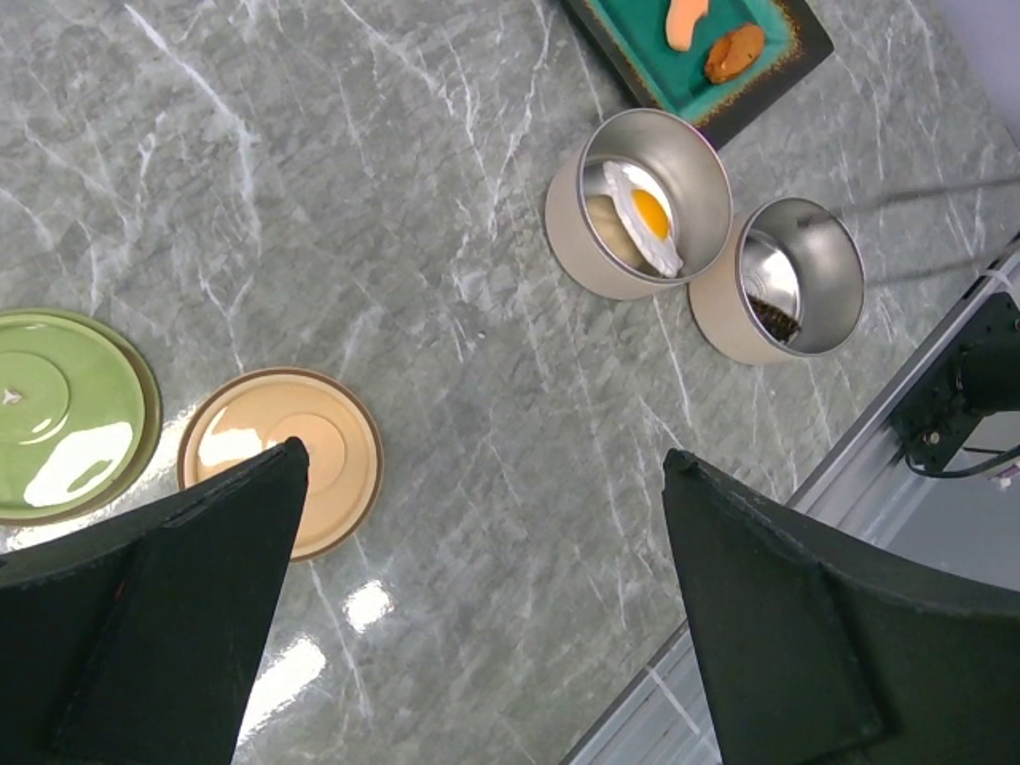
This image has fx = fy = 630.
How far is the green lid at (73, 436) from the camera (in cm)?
33.3
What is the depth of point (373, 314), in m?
0.40
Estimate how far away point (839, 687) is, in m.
0.07
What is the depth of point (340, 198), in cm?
39.4
